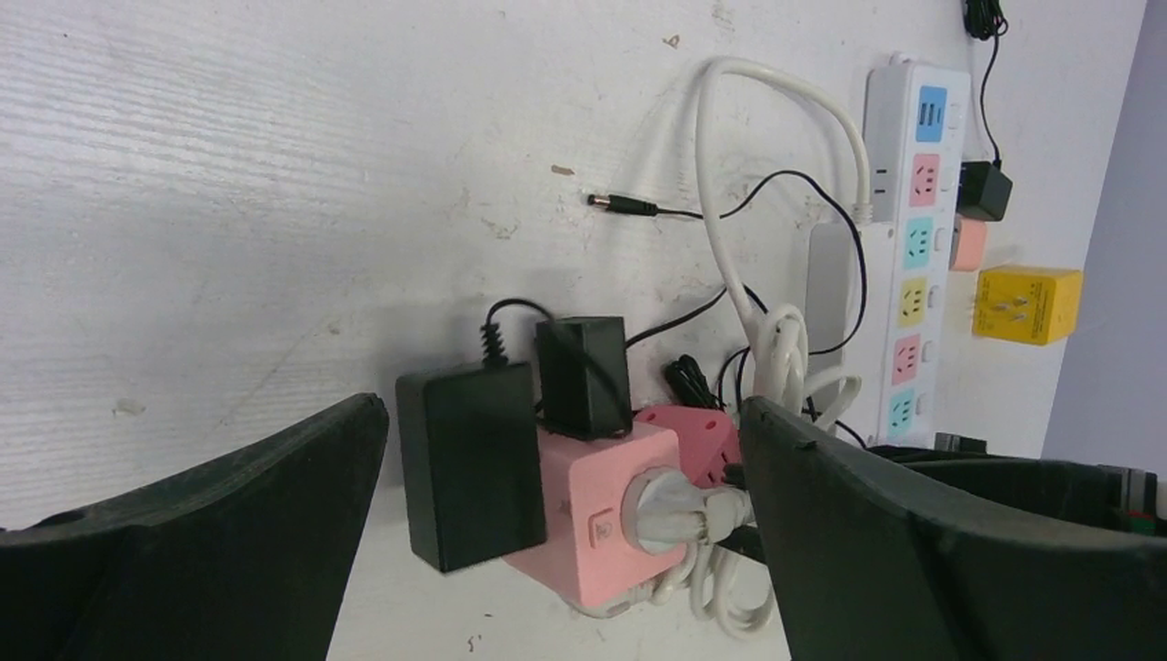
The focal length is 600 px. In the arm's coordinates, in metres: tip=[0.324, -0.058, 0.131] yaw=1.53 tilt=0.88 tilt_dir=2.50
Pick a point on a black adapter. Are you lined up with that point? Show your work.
Black adapter: pixel (464, 405)
Going straight down, the gripper lands at: (402, 328)
Offset right in the picture ≈ 0.004 m
Offset up in the picture ≈ -0.021 m
Picture right, in the arm's axes = (cos(yaw), sin(yaw)) = (cos(1.53), sin(1.53)) = (0.041, 0.999)
Picture up, in the arm's axes = (-sin(yaw), cos(yaw)) = (-0.999, 0.041)
Move = offset right × picture right + offset up × picture up = 0.004 × (0.041, 0.999) + (-0.021) × (-0.999, 0.041) = (0.021, 0.003) m
New position = tip + move = (0.324, -0.058) + (0.021, 0.003) = (0.345, -0.055) m
Length of the move = √(0.021² + 0.003²) = 0.021 m
Lined up (within 0.02 m)? 0.021 ≥ 0.02, so no
